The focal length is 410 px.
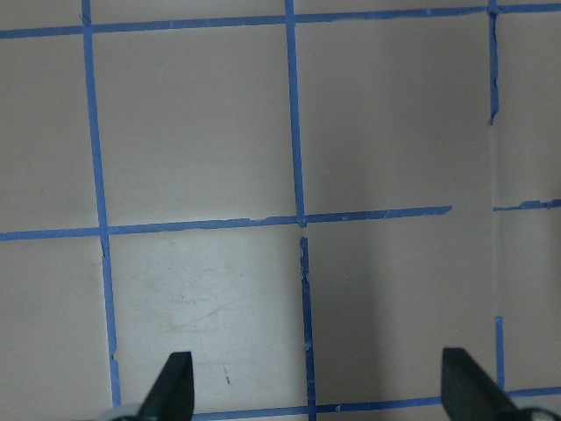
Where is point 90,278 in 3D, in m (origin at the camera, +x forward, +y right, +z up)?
(0.499, -0.240, -0.083)

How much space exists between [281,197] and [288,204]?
0.012 metres

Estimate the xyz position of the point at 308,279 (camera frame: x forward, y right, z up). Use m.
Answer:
(0.507, 0.026, -0.085)

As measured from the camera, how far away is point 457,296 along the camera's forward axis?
0.514 m

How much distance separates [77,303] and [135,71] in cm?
28.9

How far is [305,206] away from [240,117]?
133 mm

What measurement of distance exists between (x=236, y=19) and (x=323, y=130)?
0.541 feet

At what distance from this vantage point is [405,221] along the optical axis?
50.5 centimetres

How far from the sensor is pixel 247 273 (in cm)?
50.4

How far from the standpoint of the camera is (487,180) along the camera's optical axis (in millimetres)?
505

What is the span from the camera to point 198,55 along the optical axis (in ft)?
1.582

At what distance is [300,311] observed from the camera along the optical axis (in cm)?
50.9

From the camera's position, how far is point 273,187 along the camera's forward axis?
0.497m

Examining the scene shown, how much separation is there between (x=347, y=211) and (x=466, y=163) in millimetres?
158

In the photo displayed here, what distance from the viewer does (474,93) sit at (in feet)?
1.626

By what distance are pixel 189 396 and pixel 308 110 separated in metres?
0.404

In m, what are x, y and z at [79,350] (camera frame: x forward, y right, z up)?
(0.505, -0.257, -0.173)

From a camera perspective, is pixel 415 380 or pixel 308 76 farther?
pixel 415 380

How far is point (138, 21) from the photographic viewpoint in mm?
477
